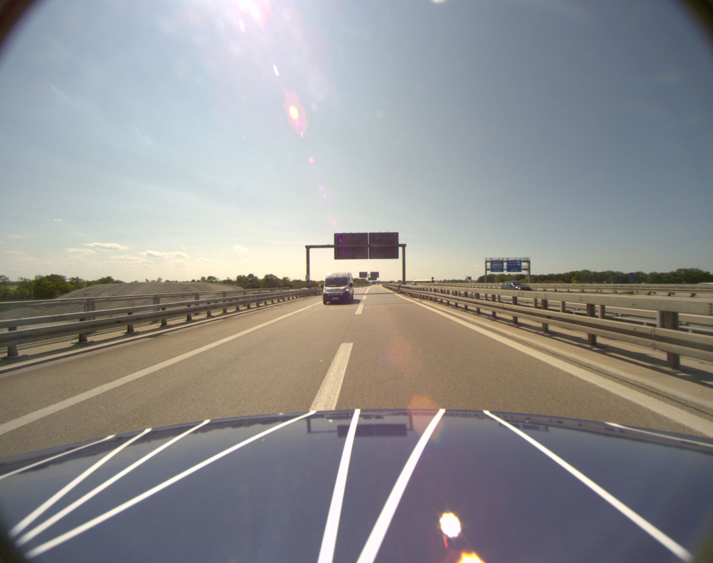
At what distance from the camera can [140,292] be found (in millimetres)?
69351

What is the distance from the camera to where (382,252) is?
38740 mm

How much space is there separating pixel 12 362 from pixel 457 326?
450 inches

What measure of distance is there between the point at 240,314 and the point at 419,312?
31.6ft

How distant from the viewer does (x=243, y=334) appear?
8623 mm

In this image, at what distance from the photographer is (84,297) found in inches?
2844

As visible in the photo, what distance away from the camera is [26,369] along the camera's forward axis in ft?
17.2

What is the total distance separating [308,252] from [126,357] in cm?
3296

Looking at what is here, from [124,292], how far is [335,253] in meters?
74.7

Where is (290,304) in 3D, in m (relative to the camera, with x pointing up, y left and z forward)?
(-1.66, 5.63, 21.04)

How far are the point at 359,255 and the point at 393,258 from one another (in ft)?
17.1

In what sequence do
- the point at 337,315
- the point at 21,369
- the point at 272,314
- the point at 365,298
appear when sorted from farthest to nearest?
the point at 365,298 → the point at 272,314 → the point at 337,315 → the point at 21,369

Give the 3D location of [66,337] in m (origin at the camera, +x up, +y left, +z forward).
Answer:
(-1.33, 7.25, 6.22)

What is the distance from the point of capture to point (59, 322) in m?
6.22

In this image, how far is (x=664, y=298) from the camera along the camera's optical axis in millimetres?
18558

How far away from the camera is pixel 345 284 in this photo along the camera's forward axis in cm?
1952

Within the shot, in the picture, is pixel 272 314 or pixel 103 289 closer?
pixel 272 314

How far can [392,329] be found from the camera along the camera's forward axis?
8.82 meters

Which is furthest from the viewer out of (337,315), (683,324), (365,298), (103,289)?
(103,289)

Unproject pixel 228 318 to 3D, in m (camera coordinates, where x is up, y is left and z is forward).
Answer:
(-1.70, 6.46, 12.52)

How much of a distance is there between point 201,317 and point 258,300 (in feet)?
14.7

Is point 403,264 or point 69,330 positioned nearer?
point 69,330

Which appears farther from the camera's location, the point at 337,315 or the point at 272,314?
the point at 272,314
